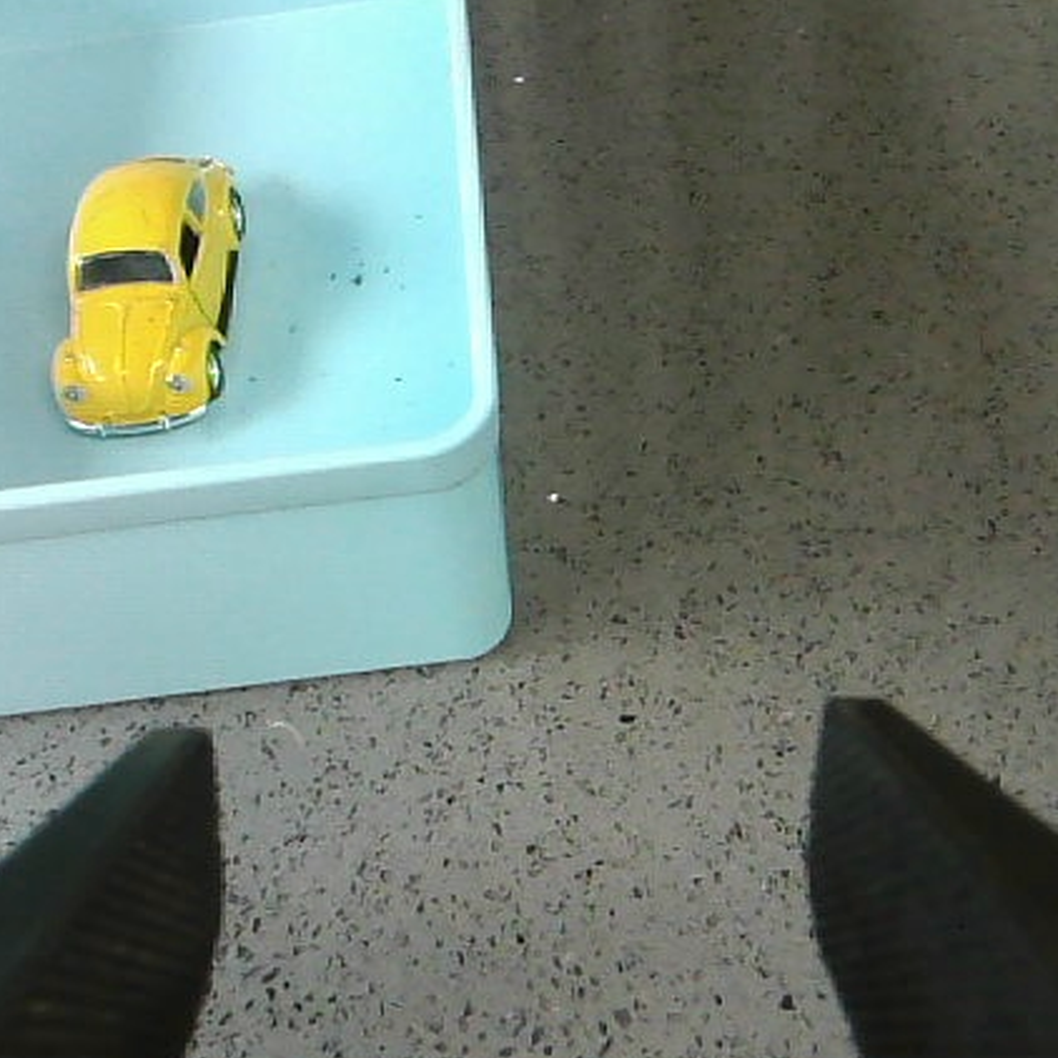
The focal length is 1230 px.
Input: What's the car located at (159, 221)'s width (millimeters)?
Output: Around 48 mm
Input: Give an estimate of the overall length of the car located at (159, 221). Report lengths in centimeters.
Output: Around 8.8 cm
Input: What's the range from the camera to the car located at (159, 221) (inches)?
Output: Around 14.5 in
